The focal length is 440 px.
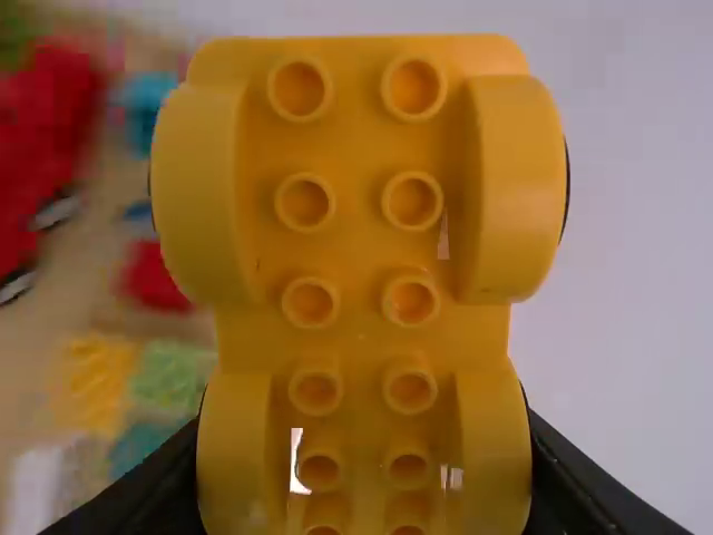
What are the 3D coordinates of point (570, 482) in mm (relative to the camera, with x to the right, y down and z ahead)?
(29, 30, 62)

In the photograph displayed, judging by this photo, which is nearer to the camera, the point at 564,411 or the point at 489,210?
the point at 489,210

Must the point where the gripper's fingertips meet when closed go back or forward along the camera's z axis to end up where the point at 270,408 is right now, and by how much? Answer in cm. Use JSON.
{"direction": "back", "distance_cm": 2.0}

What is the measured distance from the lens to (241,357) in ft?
0.248

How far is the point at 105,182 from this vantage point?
0.732ft

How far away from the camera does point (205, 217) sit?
61 millimetres

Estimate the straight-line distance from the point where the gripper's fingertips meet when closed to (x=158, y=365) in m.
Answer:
0.176

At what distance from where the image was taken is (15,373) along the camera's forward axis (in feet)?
0.740

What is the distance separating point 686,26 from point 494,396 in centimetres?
31.2

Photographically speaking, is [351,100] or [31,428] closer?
[351,100]

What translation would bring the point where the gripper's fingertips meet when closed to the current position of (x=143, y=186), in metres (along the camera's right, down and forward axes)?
(-0.118, -0.079, 0.132)

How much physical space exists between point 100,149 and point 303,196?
206 millimetres

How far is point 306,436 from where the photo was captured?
0.264 feet

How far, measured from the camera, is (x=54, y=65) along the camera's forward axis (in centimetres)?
19.1

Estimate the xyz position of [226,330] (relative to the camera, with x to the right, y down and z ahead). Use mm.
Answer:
(-24, 10, 74)

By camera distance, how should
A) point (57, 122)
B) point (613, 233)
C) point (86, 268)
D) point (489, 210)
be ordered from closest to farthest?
1. point (489, 210)
2. point (57, 122)
3. point (86, 268)
4. point (613, 233)

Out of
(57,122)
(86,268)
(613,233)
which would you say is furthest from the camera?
(613,233)

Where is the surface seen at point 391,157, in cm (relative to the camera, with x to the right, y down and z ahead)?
(0.4, -1.7, 6.7)

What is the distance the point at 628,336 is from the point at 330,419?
0.267 m

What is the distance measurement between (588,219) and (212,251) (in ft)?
0.857

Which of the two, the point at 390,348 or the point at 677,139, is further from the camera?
the point at 677,139

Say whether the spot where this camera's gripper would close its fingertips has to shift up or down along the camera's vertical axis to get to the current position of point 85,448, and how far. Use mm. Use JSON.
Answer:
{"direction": "down", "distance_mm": 62}

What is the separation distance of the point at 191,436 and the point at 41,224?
19.8 centimetres

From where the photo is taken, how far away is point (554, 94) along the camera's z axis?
257 millimetres

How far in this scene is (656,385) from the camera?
285mm

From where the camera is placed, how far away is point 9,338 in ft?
0.734

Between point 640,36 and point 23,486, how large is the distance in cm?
43.5
